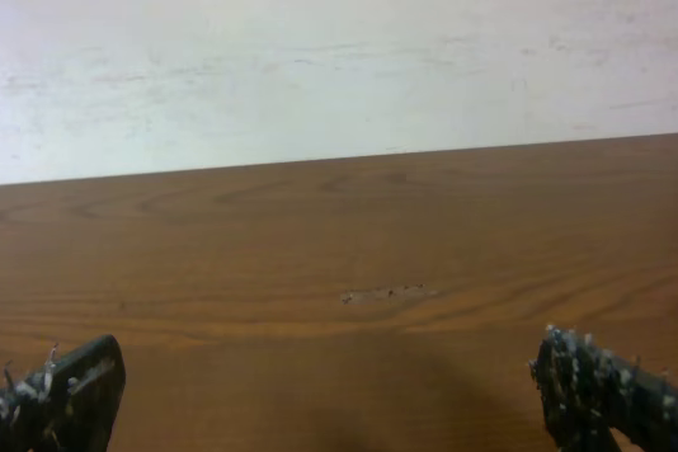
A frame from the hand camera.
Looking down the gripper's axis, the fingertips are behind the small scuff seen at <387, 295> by 22.3 cm.
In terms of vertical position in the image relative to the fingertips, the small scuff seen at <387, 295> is further up.
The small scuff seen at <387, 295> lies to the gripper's right.
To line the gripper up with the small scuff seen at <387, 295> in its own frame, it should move 5.5 cm right and 12.7 cm down.
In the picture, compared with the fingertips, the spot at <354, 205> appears higher.
